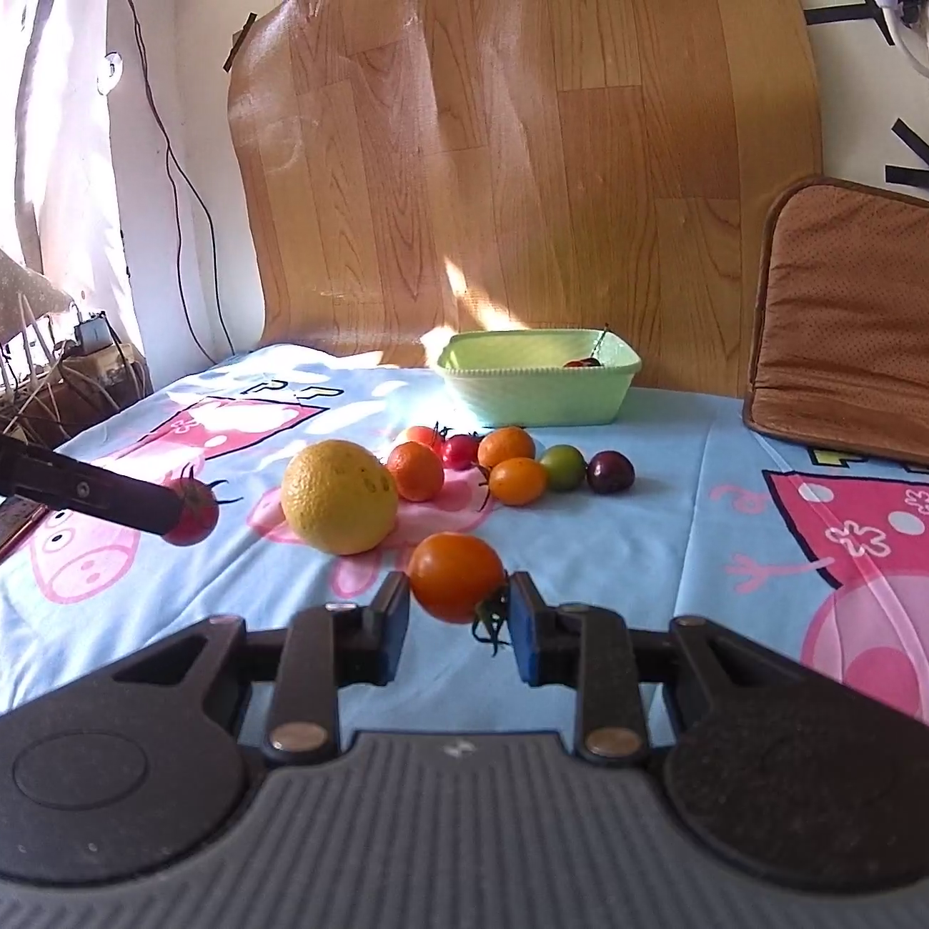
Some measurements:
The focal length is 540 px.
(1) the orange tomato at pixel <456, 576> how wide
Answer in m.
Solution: 0.024 m
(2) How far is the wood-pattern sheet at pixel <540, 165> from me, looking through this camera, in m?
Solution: 0.500 m
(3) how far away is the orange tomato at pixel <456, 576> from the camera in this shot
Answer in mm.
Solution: 140 mm
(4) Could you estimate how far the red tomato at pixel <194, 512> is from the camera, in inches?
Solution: 7.3 in
